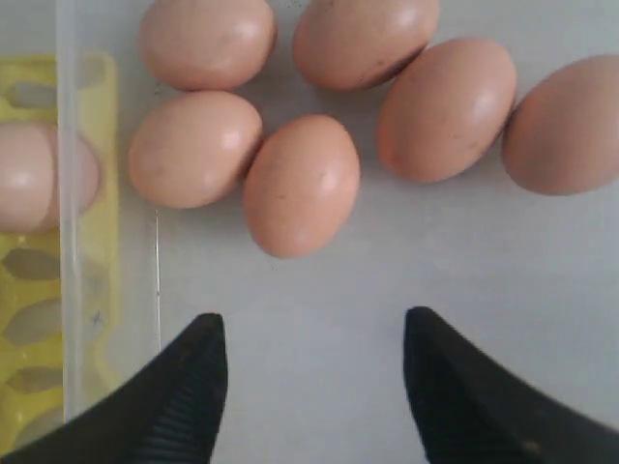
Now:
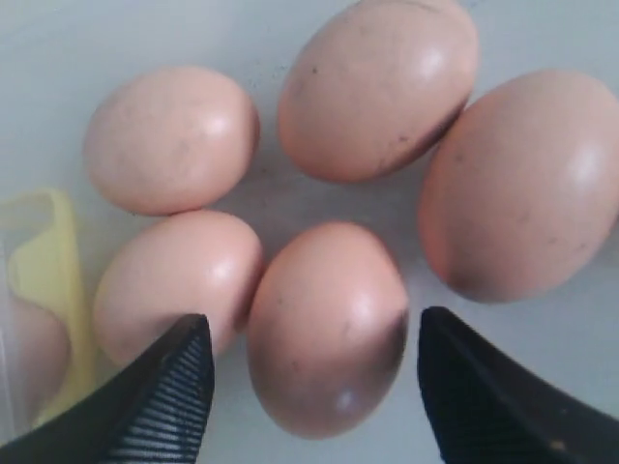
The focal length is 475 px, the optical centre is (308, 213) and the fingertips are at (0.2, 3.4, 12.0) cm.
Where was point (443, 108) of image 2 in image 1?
[410, 47]
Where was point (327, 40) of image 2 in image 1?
out of view
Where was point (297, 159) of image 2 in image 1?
[303, 66]
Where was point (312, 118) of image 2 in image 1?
[322, 36]
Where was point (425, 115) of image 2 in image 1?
[397, 50]
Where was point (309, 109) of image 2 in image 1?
[321, 30]
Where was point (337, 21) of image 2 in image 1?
out of view
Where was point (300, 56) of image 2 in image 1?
out of view
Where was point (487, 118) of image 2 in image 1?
[435, 58]
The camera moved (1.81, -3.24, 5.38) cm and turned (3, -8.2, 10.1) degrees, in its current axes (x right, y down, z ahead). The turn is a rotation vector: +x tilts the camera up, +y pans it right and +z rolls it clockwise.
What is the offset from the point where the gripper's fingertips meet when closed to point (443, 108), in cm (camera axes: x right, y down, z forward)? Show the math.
In image 1: (410, 47)
Lens distortion: small
With the camera's turn undone = (410, 47) rotated by (-3, 8.2, -10.1) degrees = (451, 47)
Shift in y = 47 - 108 = -61 px
Pixels from centre = 47 - 213 = -166 px
Depth = (focal length · move down - pixels from centre · move ahead) / shift = (475 · (-3.24) - (-166) · 5.38) / (-61) = (-1539 - (-893.08)) / (-61) = -645.92 / (-61) = 10.6 cm
Right of the camera = (x - centre x) · depth / focal length = (443 - 308) · 10.6 / 475 = 3.0 cm
Down from the camera = (y - centre y) · depth / focal length = (108 - 213) · 10.6 / 475 = -2.3 cm
Offset = (right, down, depth) - fingertips = (3.0, -2.3, 10.6) - (0.2, 3.4, 12.0) = (2.8, -5.7, -1.4) cm
Would closing now pinch that exact spot? no
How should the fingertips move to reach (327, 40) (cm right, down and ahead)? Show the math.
In image 1: out of view, so can't triangulate
Estimated depth ≈ 11.7 cm
Right of the camera = (x - centre x) · depth / focal length = (327 - 308) · 11.7 / 475 = 0.5 cm
Down from the camera = (y - centre y) · depth / focal length = (40 - 213) · 11.7 / 475 = -4.3 cm
Offset = (right, down, depth) - fingertips = (0.5, -4.3, 11.7) - (0.2, 3.4, 12.0) = (0.3, -7.7, -0.3) cm
Would closing now pinch that exact spot? no
